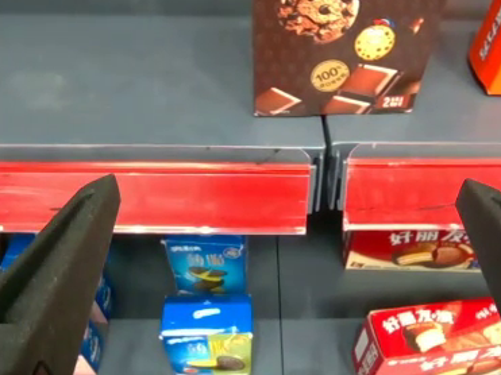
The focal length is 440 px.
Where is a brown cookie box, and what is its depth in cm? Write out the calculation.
Pixel: (320, 2)
Opposite edges: (254, 39), (435, 39)
Apparent span = 435 - 254 = 181 px
Actual span ≈ 8.4 cm
Distance from the camera = focal length * actual span / apparent span = 440 * 8.4 / 181 = 20.4 cm
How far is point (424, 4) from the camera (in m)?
0.191
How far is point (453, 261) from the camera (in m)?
0.577
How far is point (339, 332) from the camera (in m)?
0.543
